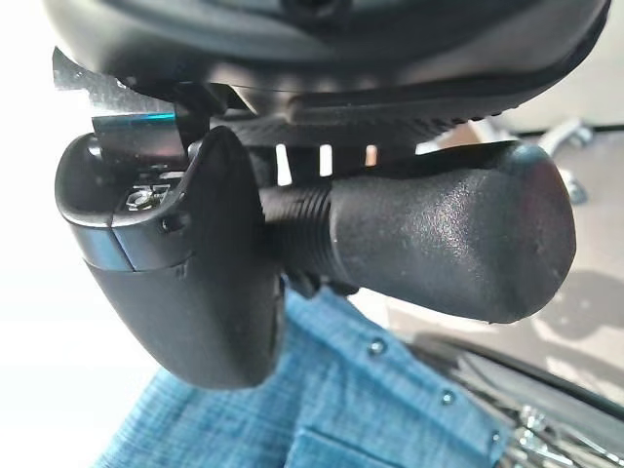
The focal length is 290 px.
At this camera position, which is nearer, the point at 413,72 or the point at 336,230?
the point at 413,72

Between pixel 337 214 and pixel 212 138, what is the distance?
3.4cm

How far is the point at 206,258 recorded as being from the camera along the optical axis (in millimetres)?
64

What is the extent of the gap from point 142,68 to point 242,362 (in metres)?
0.072

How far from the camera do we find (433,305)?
66mm

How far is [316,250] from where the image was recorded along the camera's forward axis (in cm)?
7.9

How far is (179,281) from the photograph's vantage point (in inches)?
2.51

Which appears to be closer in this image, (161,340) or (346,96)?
(346,96)

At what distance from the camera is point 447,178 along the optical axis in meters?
0.061

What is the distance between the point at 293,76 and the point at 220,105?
2.2cm

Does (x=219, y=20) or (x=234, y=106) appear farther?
(x=234, y=106)

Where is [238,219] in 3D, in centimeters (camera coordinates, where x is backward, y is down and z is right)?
(-7.1, -0.6, -1.8)

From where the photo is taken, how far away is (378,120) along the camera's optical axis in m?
0.062

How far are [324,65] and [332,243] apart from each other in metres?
0.040

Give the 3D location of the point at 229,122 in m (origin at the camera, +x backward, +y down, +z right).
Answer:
(-0.075, -0.030, -0.021)

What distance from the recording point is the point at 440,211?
2.31 inches

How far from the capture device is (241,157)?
0.070m

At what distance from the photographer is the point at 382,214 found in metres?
0.068

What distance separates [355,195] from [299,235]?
0.062 ft

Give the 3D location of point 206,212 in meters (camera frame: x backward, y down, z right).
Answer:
(-0.061, -0.006, -0.022)
